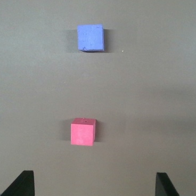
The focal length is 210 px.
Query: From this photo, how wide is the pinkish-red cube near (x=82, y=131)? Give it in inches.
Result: roughly 2.6 inches
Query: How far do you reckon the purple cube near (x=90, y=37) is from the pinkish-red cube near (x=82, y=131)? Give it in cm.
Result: roughly 24.1 centimeters
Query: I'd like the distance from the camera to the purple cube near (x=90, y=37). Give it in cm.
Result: roughly 50.5 centimeters
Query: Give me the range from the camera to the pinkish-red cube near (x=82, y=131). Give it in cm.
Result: roughly 55.2 centimeters
